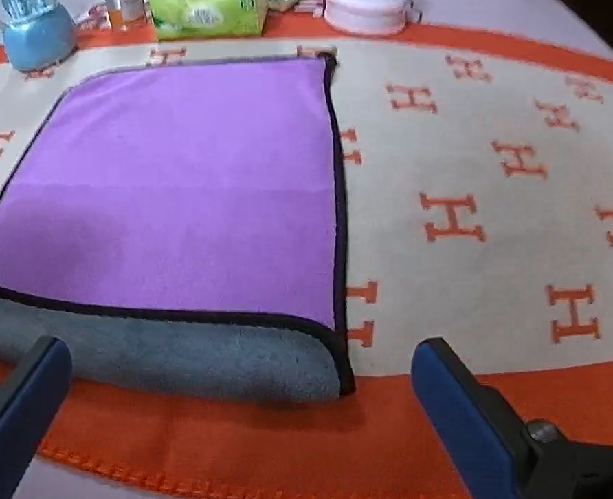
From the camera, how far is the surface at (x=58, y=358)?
About 0.10 m
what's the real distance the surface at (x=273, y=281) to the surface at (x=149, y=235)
About 0.09 m
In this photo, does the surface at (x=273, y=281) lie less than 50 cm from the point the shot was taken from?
Yes
